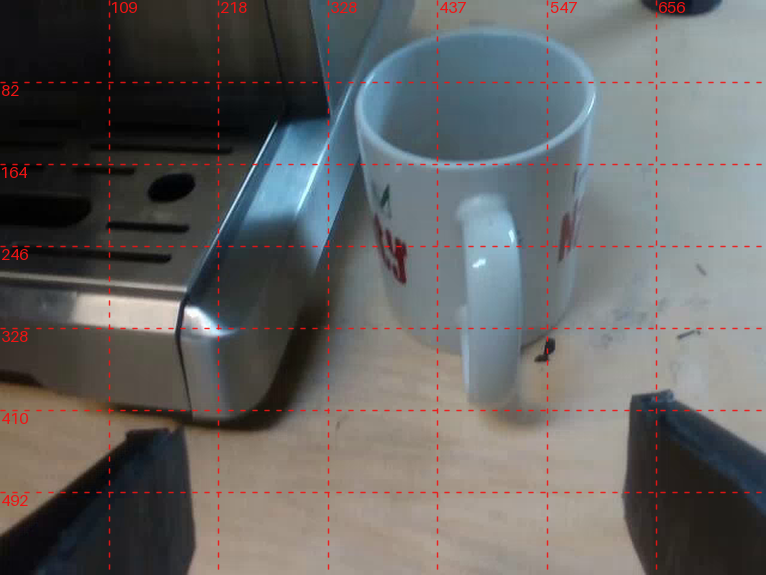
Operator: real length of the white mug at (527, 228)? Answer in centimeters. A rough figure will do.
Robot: 12 cm
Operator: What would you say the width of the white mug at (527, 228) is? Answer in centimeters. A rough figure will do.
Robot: 8 cm
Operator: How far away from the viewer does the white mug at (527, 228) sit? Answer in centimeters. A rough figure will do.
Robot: 25 cm
